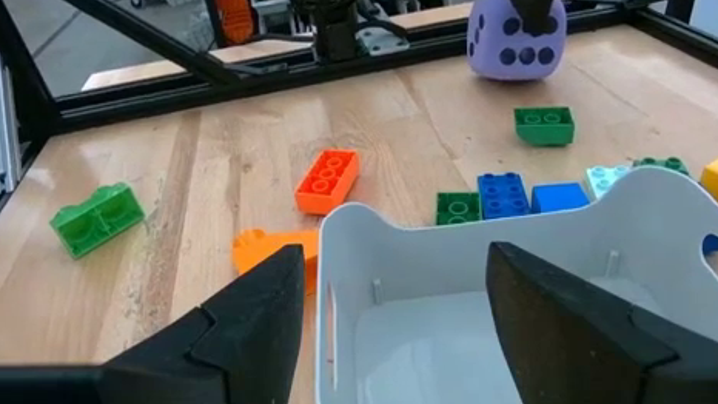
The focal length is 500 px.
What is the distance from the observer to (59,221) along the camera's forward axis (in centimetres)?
38.0

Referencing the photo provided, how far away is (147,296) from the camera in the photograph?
35.1 centimetres

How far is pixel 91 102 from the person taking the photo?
591 millimetres

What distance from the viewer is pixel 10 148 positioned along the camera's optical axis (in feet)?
1.62

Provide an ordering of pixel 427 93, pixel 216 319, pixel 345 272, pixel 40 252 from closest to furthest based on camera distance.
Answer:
pixel 216 319 < pixel 345 272 < pixel 40 252 < pixel 427 93

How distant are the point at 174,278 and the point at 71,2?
328 millimetres

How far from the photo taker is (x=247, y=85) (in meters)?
0.58

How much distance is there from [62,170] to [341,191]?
0.32m

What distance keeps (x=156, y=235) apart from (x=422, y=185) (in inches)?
8.75

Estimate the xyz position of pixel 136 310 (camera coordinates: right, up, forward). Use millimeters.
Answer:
(-154, -75, 342)

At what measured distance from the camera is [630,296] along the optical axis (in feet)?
0.98

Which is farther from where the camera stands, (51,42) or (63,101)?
(51,42)

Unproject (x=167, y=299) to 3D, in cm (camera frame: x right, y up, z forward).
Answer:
(-13.4, -6.8, 34.7)

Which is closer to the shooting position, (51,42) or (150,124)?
(150,124)

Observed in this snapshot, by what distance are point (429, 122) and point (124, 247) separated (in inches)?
11.72

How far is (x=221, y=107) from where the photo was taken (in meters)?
0.58

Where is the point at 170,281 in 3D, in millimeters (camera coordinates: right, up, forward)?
(-137, -57, 360)

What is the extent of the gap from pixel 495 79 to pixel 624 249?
0.25 m

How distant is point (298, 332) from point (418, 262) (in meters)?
0.21

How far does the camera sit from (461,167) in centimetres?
42.7

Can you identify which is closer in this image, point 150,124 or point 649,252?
point 649,252

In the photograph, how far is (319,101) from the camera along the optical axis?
0.56 m

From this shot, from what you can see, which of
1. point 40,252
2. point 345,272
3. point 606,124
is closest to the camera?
point 345,272
